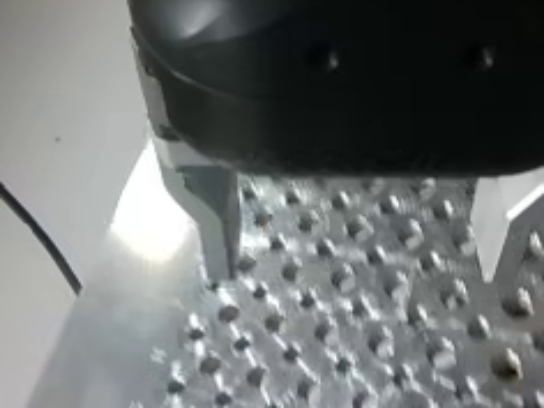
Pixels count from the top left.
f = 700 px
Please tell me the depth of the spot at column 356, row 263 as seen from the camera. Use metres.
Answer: 0.248
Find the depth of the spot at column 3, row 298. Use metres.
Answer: 1.247
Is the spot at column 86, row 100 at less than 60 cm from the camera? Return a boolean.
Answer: False
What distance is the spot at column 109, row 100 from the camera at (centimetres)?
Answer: 148.6
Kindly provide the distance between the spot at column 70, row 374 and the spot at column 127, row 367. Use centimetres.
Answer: 2.6
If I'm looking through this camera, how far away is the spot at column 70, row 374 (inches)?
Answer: 10.7
